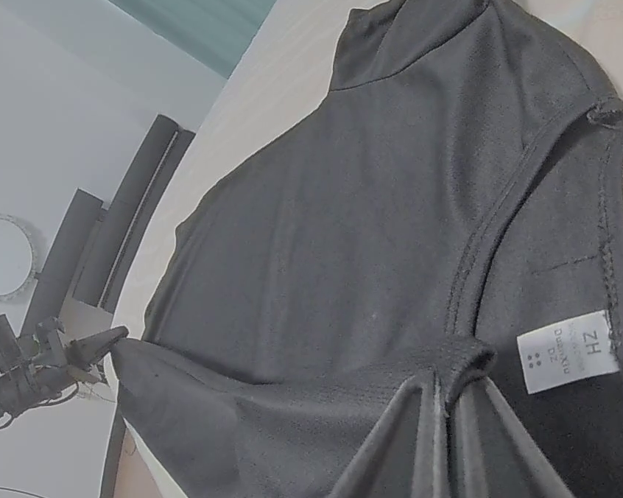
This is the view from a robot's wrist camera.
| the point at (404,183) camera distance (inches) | 7.6 |
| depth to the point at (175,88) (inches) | 97.1 |
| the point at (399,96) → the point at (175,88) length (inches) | 103.0 |
